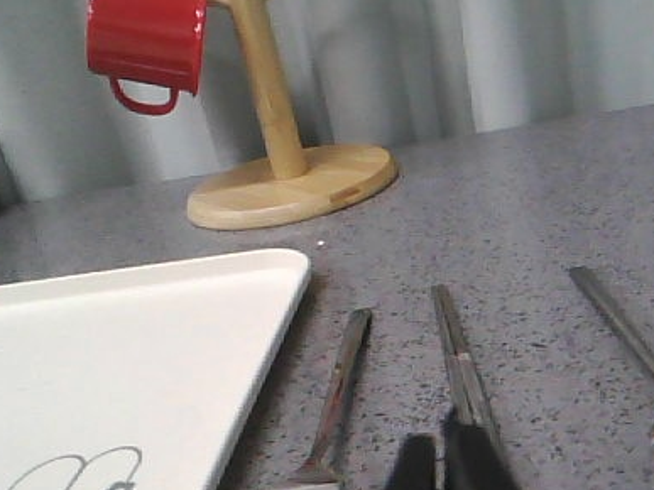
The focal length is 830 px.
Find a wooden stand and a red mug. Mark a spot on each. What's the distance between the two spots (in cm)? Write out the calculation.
Wooden stand: pixel (298, 183), depth ~ 57.0 cm
Red mug: pixel (144, 21), depth ~ 49.9 cm
Difference in the image plane ~ 12.0 cm
Depth difference = 57.0 - 49.9 = 7.1 cm
Total distance = sqrt(difference in the image plane**2 + depth difference**2) = sqrt(12.0**2 + 7.1**2) = 13.9 cm
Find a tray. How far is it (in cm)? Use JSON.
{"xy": [73, 409], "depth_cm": 35.1}
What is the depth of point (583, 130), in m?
0.612
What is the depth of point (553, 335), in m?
0.343
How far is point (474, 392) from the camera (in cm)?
30.7
